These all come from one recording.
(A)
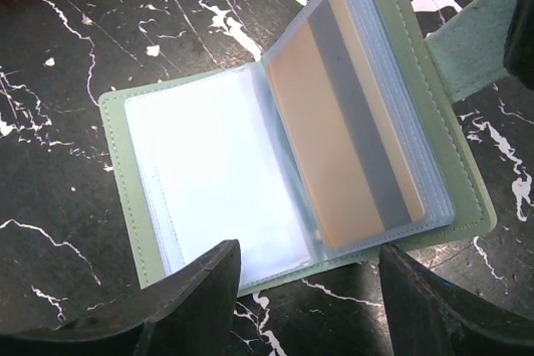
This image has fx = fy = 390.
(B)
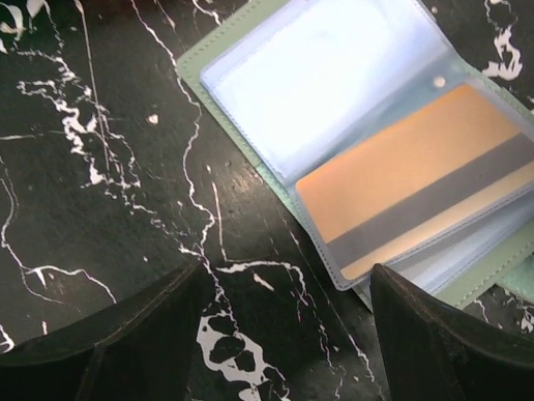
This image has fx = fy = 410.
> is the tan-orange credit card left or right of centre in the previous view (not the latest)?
right
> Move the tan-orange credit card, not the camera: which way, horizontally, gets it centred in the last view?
left
